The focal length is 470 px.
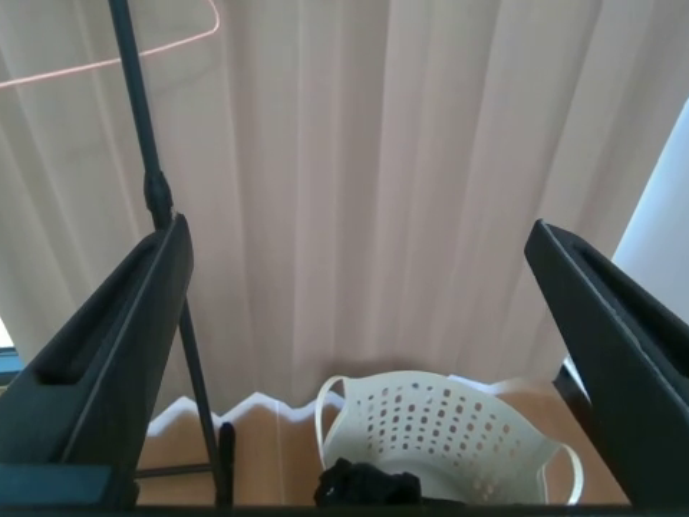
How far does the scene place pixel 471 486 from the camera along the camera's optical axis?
112.0 cm

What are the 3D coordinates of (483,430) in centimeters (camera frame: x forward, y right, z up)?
(105.7, 31.2, -38.5)

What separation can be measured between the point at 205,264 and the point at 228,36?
0.467 metres

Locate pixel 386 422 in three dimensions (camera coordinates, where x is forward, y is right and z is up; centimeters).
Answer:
(111.6, 10.2, -39.2)

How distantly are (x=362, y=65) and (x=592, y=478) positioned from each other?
3.802 feet

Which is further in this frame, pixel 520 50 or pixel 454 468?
pixel 454 468

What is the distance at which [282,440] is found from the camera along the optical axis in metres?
1.256

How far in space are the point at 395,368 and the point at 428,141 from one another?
26.62 inches

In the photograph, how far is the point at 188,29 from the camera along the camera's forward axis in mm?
726

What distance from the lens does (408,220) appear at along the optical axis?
3.295 feet

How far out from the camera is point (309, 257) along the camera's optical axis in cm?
102.7

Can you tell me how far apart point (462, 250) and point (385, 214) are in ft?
0.733

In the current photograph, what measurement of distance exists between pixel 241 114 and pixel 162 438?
2.938 ft

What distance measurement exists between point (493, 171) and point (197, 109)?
58.7 cm

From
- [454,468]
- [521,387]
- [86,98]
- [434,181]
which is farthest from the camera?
[521,387]

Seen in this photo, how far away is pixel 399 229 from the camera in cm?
101.2

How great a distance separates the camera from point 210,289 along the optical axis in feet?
3.415

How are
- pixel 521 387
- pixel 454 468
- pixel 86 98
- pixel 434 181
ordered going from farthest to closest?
1. pixel 521 387
2. pixel 454 468
3. pixel 434 181
4. pixel 86 98

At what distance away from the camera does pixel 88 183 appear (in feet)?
2.824

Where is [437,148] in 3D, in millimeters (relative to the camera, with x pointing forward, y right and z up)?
(911, 180, 213)

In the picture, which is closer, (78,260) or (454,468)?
(78,260)

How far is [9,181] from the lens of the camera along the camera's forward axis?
84.5cm

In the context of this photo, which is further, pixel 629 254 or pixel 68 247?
pixel 629 254
